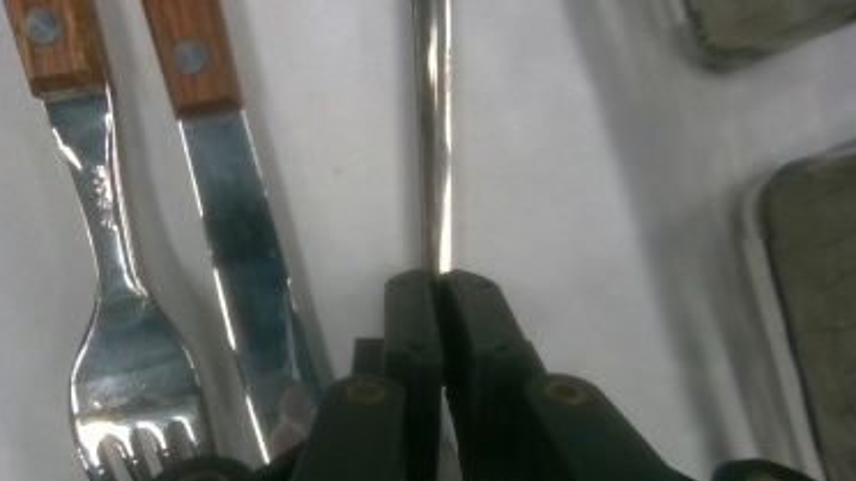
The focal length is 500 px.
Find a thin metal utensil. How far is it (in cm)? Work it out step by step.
Pixel: (265, 337)
Opposite edges: (204, 231), (269, 214)
Size in pixels = √((269 - 204)² + (231 - 214)²) = 67 px
Physical size ≈ 1.4 cm
Distance = focal length · physical size / size in pixels = 500 · 1.4 / 67 = 10.4 cm
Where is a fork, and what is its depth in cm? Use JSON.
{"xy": [136, 413], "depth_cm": 9.3}
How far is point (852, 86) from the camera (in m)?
0.11
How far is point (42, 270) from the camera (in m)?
0.10
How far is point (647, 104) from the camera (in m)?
0.11
